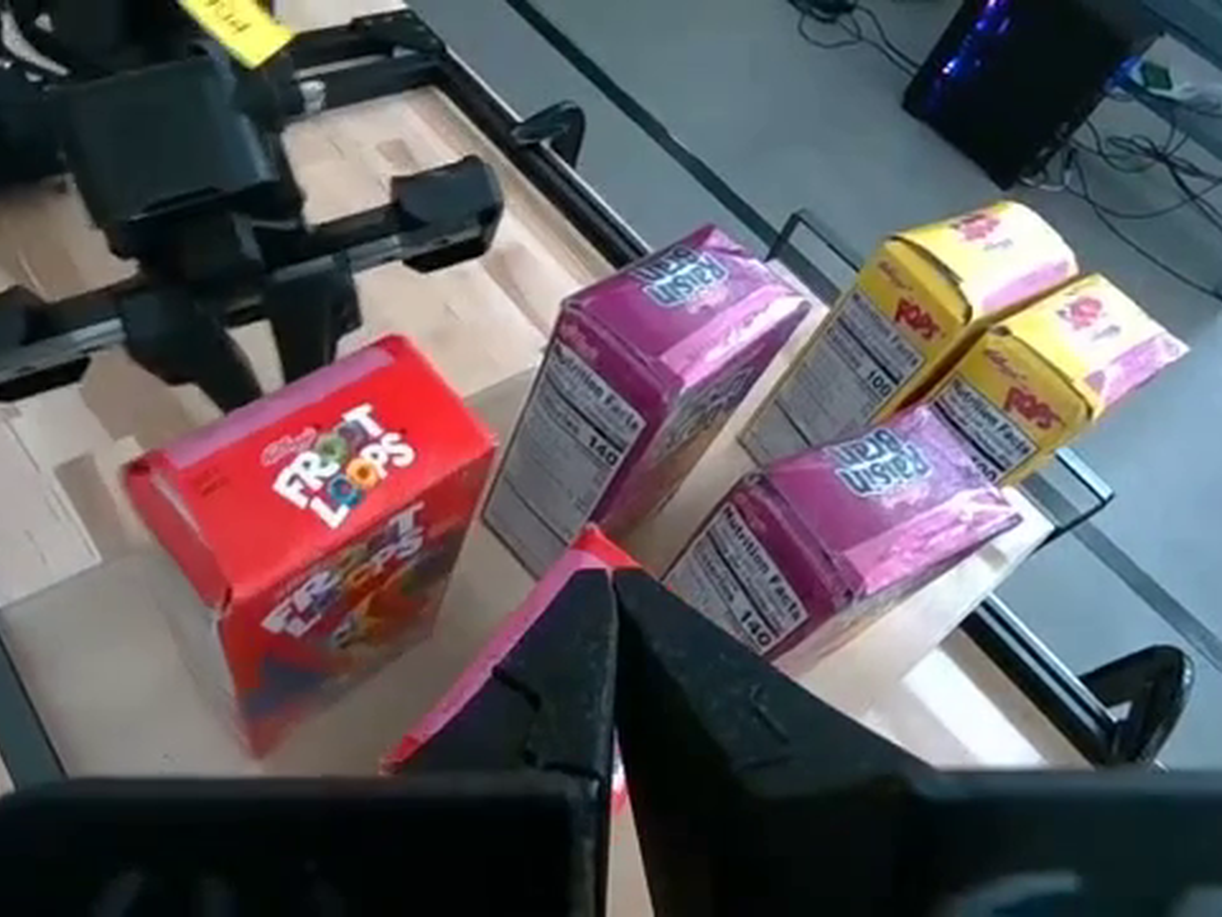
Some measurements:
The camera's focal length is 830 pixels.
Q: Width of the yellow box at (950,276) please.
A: Around 1.7 in across.
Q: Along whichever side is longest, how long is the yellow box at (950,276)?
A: Estimated 5.4 in.
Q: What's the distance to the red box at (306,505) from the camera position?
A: I'd estimate 6.8 in.
